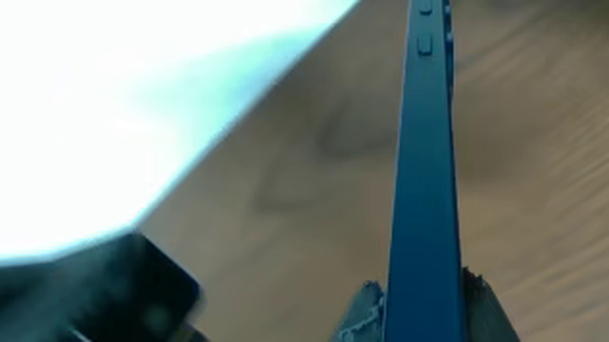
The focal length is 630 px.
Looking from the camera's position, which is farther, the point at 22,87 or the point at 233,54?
the point at 233,54

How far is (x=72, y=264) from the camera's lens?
15.1 centimetres

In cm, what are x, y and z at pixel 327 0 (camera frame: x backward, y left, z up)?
(-56.6, -2.2, 15.6)

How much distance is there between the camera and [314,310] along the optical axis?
0.56 meters

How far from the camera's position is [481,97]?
0.48 meters

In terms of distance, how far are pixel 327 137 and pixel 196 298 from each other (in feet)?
1.11

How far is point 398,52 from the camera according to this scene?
0.54m

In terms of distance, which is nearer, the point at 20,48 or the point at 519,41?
the point at 519,41

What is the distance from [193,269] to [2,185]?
19.0 centimetres

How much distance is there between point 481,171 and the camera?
1.541 feet

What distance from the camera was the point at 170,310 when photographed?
0.25 m

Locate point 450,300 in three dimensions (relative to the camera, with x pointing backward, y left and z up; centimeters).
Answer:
(-7.7, -1.8, -1.6)

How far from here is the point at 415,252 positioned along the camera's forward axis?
0.275 feet

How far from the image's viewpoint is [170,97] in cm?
60.2

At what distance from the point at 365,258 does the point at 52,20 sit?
0.30 m

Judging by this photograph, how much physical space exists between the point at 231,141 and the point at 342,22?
175 millimetres

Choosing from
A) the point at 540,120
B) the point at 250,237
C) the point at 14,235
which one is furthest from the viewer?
the point at 14,235

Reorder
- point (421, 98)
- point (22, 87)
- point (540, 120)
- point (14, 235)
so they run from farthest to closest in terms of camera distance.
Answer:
point (14, 235) > point (22, 87) > point (540, 120) > point (421, 98)

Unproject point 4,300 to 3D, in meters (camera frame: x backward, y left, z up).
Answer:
(-0.164, 0.069, -0.030)

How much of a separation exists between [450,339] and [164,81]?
0.54 meters

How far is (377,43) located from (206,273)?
29.0cm

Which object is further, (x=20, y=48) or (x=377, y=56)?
(x=377, y=56)

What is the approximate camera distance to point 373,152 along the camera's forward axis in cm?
54.2
